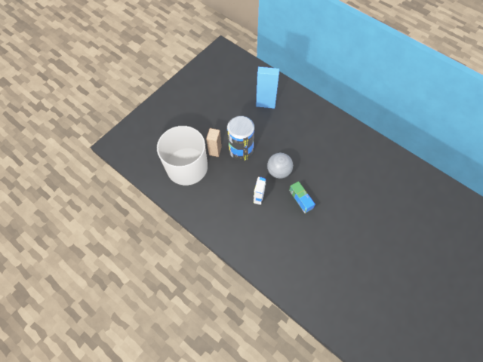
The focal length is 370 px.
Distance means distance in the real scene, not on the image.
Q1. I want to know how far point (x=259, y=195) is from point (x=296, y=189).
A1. 10.1 centimeters.

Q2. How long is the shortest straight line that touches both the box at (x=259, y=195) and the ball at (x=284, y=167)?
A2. 3.8 centimeters.

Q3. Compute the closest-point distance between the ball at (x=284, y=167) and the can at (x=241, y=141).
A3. 5.4 centimeters.

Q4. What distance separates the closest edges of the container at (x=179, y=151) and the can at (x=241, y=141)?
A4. 6.3 centimeters.

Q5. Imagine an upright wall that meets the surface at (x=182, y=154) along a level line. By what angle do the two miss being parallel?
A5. 90 deg.

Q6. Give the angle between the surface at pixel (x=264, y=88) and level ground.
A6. 90 deg.

